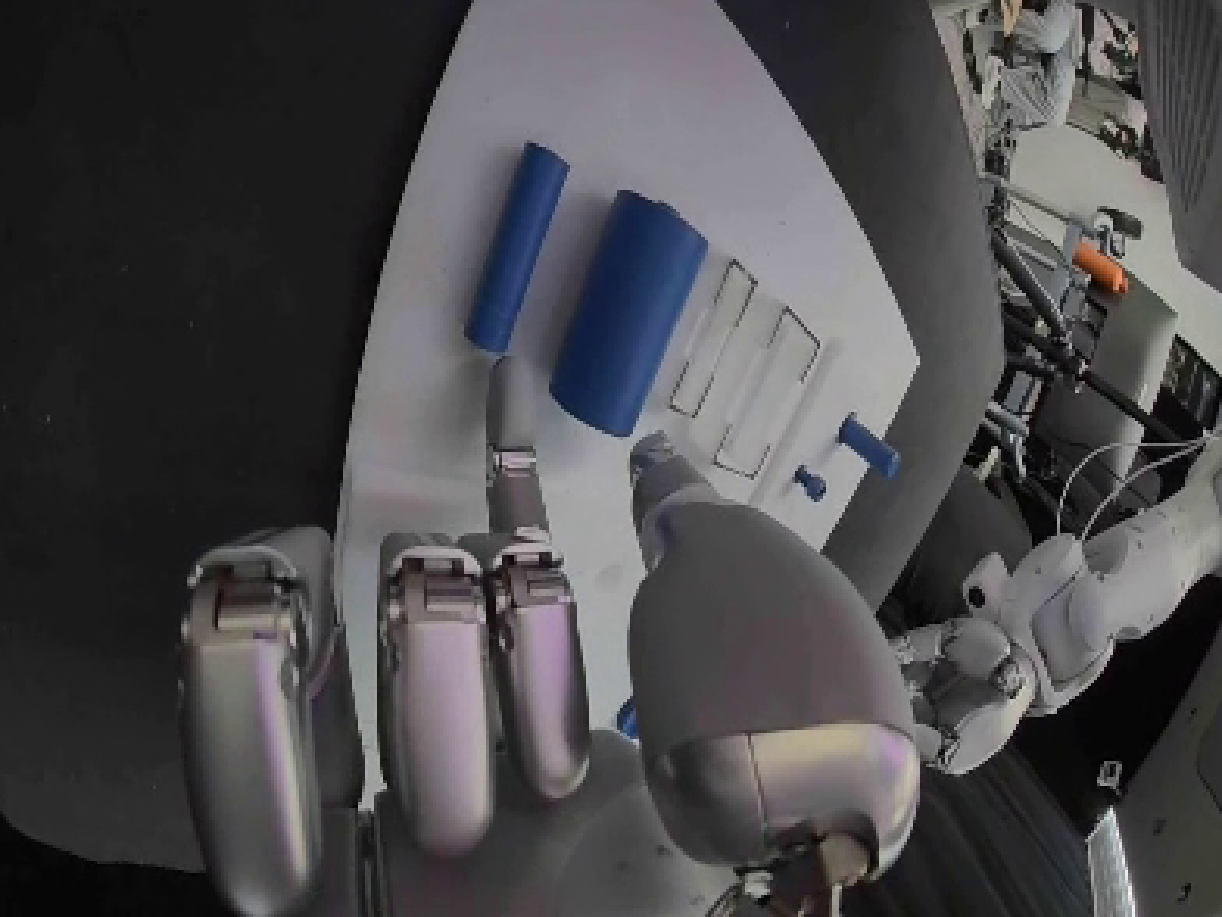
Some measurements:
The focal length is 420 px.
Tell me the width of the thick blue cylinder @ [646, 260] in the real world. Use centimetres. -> 2.9
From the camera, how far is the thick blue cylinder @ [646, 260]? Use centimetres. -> 11.5
